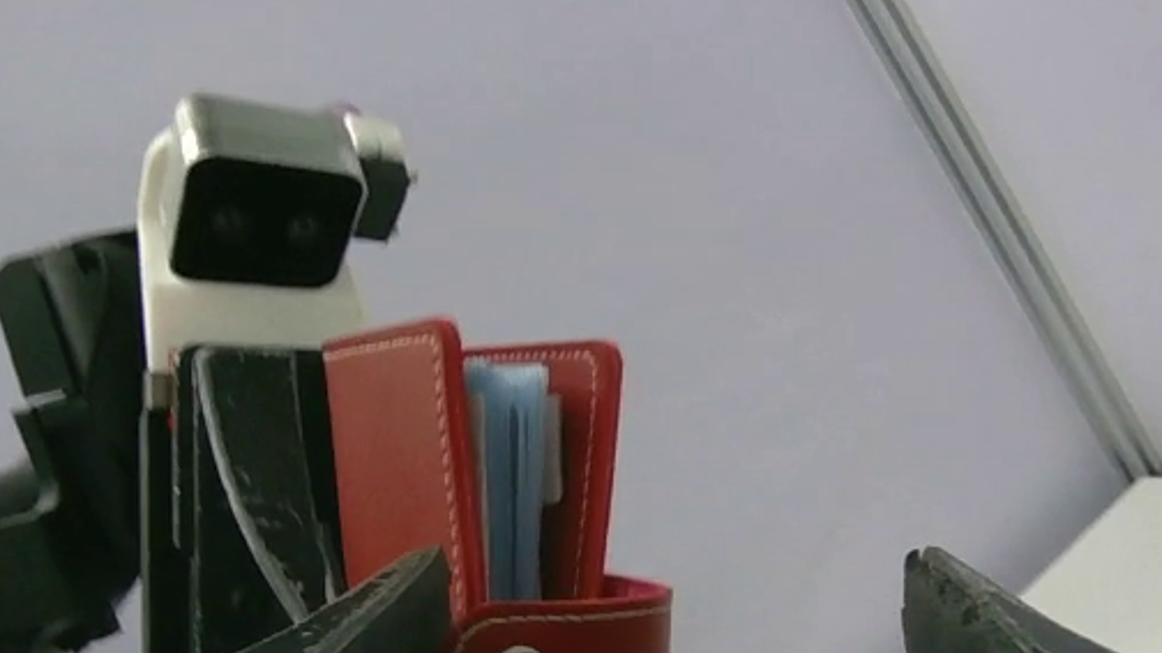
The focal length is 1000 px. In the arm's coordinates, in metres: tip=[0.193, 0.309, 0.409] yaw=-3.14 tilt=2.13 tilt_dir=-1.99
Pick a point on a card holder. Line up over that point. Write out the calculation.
Card holder: at (577, 640)
Spot straight below the gripper: below the picture
Error right in the picture ≈ -0.018 m
Error up in the picture ≈ -0.004 m
Picture right, in the arm's axes = (cos(yaw), sin(yaw)) = (cos(-3.14), sin(-3.14)) = (-1.000, -0.002)
Picture up, in the arm's axes = (-sin(yaw), cos(yaw)) = (0.002, -1.000)
Move = error right * picture right + error up * picture up = -0.018 * (-1.000, -0.002) + (-0.004) * (0.002, -1.000) = (0.018, 0.004) m
New position = tip + move = (0.193, 0.309) + (0.018, 0.004) = (0.211, 0.313) m
Length of the move = sqrt(0.018^2 + 0.004^2) = 0.018 m
Already lined up (within 0.02 m)? 0.018 < 0.02, so yes
